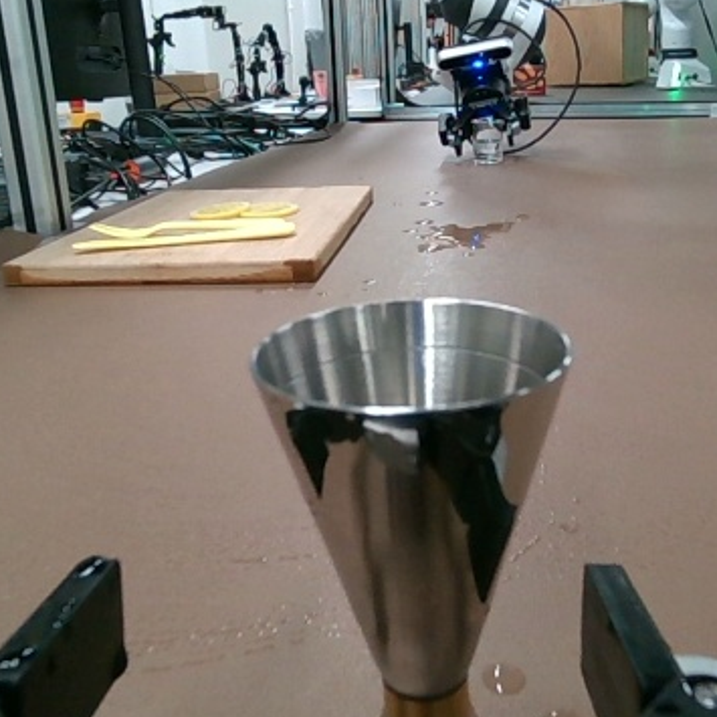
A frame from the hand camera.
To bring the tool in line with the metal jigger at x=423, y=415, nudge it right.
